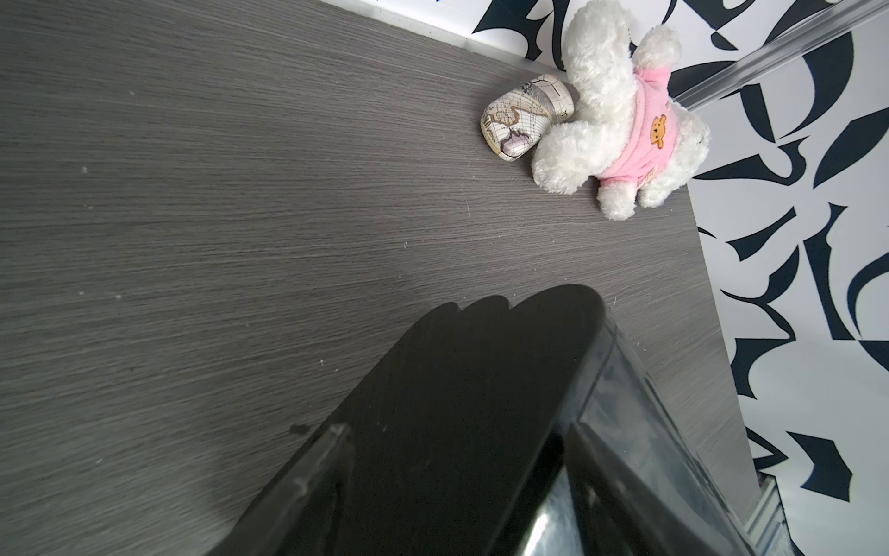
How far is the white plush toy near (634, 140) from the end of the gripper fingers (inches)? Round it. Answer in a sentence. The distance from the fingertips to the white plush toy is 17 inches.
